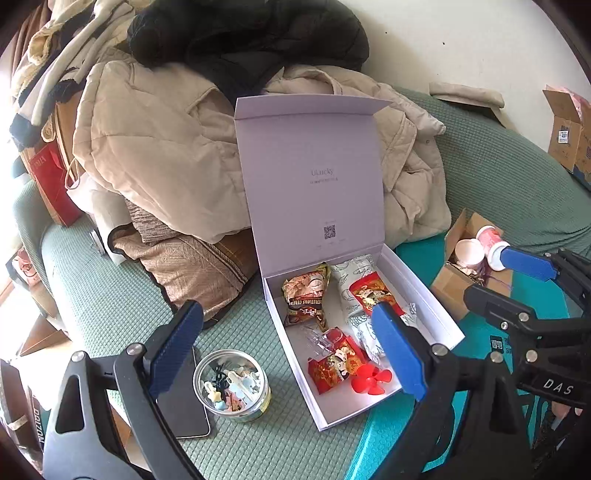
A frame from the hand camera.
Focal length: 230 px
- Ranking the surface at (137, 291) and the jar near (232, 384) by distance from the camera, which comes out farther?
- The more distant is the surface at (137, 291).
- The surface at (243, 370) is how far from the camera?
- Roughly 22.7 centimetres from the viewpoint.
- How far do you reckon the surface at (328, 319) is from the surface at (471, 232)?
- Estimated: 31.6 centimetres.
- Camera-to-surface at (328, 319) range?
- Its depth is about 32.8 centimetres.
